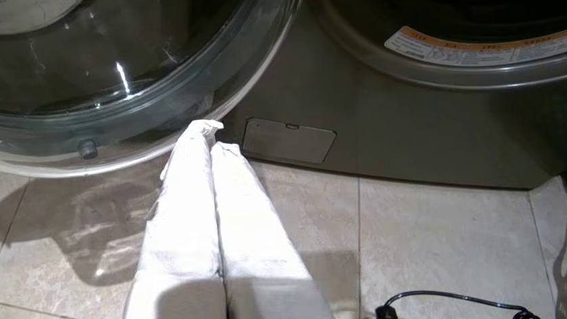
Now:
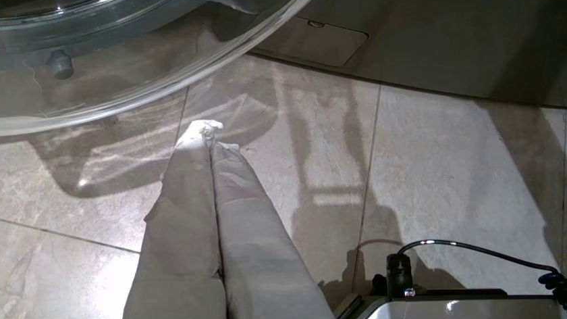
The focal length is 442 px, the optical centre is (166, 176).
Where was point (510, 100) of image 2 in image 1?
[475, 184]
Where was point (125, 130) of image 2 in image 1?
[137, 225]
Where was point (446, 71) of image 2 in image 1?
[411, 161]
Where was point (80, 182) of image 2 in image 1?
[97, 272]
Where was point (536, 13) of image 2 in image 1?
[463, 106]
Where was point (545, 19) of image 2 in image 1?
[472, 110]
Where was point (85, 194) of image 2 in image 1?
[101, 283]
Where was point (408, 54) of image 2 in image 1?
[374, 147]
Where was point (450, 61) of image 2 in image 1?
[411, 151]
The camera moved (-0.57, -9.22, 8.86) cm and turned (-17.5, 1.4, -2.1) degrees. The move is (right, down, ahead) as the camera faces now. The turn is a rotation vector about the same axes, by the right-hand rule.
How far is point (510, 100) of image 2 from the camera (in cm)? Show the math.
Same point in image 1: (475, 184)
Lens distortion: too large to triangulate
Depth by eye ≈ 76.2 cm
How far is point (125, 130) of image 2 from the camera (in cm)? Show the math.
Same point in image 1: (137, 225)
Lens distortion: small
Without the rotation = (137, 225) rotated by (17.5, -1.4, 2.1) degrees = (126, 87)
Parallax in y = 87 - 130 = -43 px
Pixels from centre = 87 - 176 = -89 px
Depth = (focal length · move down - pixels from centre · move ahead) / parallax = (442 · (-9.22) - (-89) · 8.86) / (-43) = (-4075.24 - (-788.54)) / (-43) = -3286.7 / (-43) = 76.4 cm
